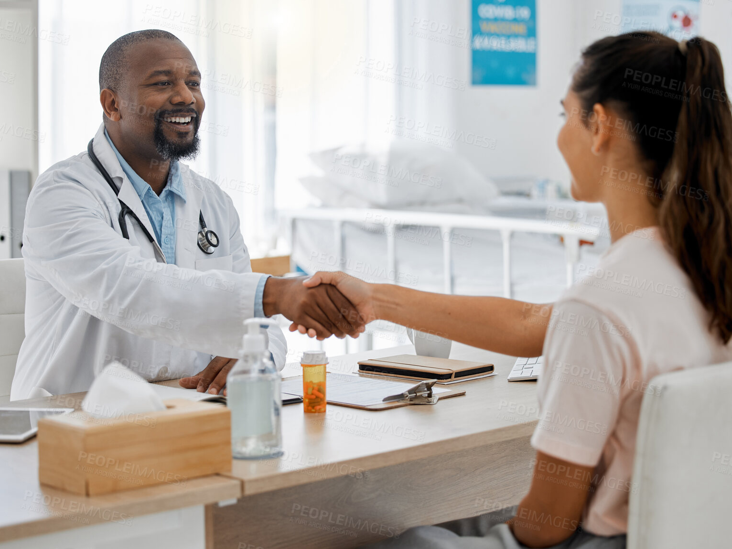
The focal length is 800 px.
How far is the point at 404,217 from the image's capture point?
3.39 metres

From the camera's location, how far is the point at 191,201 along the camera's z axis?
1.98 metres

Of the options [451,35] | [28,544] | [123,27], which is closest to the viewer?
[28,544]

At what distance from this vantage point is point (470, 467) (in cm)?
168

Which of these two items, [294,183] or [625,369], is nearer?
[625,369]

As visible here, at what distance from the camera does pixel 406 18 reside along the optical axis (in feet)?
15.1

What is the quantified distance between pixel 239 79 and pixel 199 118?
1733 mm

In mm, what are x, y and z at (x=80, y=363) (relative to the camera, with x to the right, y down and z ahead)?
(-627, 195, 1767)

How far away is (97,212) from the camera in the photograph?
5.72 feet

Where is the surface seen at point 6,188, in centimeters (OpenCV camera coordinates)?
(-111, -27, 249)

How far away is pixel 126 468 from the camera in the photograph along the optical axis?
0.97 metres

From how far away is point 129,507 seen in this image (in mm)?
934

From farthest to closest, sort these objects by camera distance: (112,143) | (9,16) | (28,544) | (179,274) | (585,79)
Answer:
(9,16) → (112,143) → (179,274) → (585,79) → (28,544)

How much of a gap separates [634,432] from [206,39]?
306cm

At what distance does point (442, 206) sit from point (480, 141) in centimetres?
141

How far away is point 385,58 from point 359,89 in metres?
0.28

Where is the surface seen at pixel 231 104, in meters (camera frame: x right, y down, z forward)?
(-0.63, -0.80, 3.76)

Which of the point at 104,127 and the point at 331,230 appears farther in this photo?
the point at 331,230

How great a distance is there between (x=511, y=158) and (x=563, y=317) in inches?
173

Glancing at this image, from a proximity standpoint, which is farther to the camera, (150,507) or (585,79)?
(585,79)

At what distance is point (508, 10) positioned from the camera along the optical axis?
513 cm

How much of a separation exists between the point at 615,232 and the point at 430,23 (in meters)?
3.84

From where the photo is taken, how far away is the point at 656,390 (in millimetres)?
938
